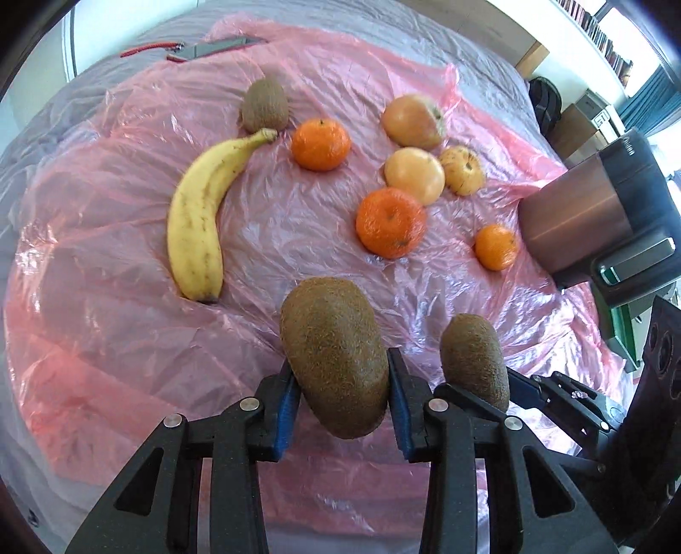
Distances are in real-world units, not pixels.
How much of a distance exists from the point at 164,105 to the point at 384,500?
33.4 centimetres

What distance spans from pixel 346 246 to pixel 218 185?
0.092 meters

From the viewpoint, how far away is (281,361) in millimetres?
121

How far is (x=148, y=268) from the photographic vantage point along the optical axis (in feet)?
0.359

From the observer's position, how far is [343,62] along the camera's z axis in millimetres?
249

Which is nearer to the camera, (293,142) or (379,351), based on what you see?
(379,351)

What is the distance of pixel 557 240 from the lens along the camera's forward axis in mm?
232

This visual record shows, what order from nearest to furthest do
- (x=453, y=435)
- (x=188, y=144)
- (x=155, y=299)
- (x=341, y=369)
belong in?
(x=453, y=435) → (x=341, y=369) → (x=155, y=299) → (x=188, y=144)

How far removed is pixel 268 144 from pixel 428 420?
20.6 cm

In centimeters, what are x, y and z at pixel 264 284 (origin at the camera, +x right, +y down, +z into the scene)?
(-4.3, -0.1, 14.2)

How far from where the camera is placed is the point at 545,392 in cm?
11.7

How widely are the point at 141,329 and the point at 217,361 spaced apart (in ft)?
0.141

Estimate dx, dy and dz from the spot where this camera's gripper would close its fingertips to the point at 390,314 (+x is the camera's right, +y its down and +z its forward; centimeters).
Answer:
(3.1, -1.8, 3.1)

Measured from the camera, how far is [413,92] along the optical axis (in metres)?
0.281

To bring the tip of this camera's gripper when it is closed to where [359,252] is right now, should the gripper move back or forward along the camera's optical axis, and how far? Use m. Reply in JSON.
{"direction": "forward", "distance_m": 0.039}

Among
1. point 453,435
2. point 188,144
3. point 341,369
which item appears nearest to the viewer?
point 453,435

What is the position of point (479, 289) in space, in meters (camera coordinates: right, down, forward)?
(0.110, 0.002, 0.187)

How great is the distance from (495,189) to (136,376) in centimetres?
36.8

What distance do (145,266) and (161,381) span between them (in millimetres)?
60

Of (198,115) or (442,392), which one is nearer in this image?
(442,392)

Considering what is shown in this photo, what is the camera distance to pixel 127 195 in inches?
4.71

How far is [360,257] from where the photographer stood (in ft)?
0.551

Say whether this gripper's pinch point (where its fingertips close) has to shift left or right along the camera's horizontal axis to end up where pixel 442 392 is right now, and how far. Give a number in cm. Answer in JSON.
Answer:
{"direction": "right", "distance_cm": 5.4}

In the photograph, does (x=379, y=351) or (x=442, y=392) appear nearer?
(x=379, y=351)

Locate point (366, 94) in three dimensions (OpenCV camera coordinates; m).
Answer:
(0.029, -0.222, 0.241)

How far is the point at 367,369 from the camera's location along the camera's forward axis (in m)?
0.089

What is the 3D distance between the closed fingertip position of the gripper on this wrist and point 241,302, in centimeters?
6.0
